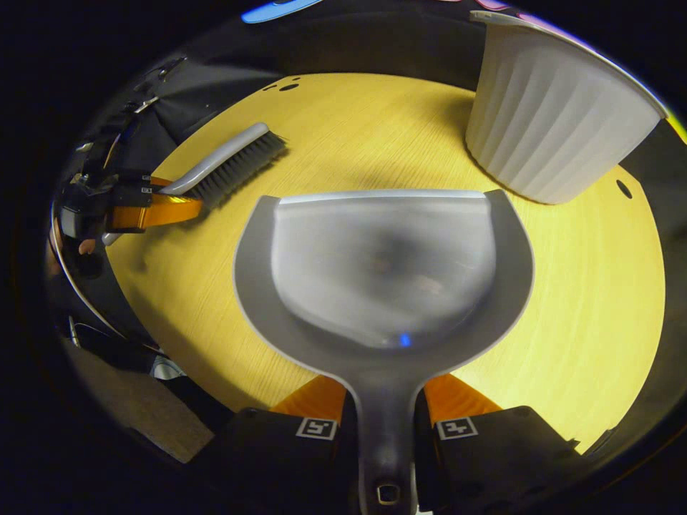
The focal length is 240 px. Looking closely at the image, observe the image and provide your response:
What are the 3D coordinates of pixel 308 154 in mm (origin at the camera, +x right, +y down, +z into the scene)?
(-51, -152, 271)

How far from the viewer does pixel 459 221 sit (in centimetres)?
16.0

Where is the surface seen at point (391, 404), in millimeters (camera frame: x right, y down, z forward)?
(20, 81, 88)

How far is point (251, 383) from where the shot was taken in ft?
0.58

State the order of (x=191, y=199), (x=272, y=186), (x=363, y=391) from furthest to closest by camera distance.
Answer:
(x=272, y=186), (x=191, y=199), (x=363, y=391)

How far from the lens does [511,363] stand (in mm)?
143

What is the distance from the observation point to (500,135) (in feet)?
0.50

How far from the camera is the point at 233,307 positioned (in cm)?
20.9

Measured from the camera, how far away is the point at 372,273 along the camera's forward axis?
16.7 centimetres

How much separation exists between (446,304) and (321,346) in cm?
9.4

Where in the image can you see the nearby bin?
(553, 129)

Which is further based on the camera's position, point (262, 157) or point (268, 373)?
point (262, 157)

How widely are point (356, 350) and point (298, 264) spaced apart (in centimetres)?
8.5

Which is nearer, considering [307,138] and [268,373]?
[268,373]

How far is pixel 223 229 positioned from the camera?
9.78 inches

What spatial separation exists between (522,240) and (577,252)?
0.484 ft

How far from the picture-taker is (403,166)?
0.24 m

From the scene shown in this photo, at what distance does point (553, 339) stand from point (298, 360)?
229 millimetres
